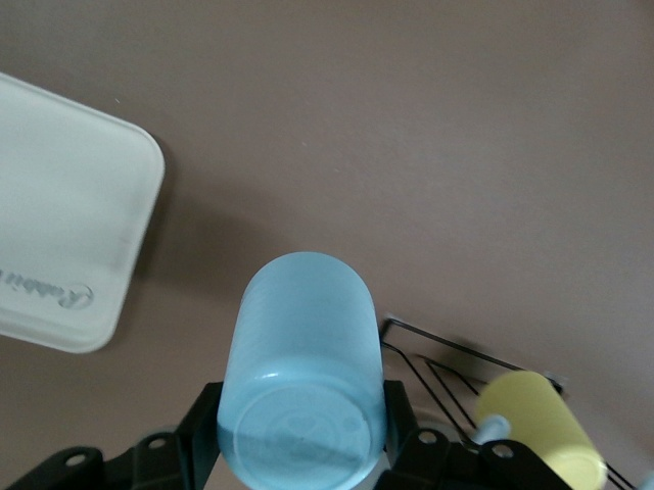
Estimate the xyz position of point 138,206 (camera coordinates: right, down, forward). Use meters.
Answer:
(-0.175, -0.039, 0.359)

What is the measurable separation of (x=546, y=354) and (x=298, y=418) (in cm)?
42.2

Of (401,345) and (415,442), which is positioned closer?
(415,442)

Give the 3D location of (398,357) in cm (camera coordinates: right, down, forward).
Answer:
(7.3, 11.7, 42.7)

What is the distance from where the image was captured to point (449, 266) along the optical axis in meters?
0.414

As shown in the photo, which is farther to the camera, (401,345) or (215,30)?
(401,345)

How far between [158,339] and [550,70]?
467 mm

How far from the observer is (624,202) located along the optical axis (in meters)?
0.425

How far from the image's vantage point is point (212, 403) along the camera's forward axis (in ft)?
0.471

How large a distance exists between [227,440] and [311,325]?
0.155 feet

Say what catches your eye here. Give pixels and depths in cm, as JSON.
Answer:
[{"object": "cup", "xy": [307, 347], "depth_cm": 13.4}]

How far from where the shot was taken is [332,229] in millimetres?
390

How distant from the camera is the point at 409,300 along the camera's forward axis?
1.368 ft

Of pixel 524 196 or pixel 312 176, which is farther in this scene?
pixel 524 196

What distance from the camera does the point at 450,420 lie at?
1.440ft

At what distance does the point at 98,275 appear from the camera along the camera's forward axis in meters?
0.368

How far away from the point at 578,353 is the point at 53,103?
594mm

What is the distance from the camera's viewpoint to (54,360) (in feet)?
1.254
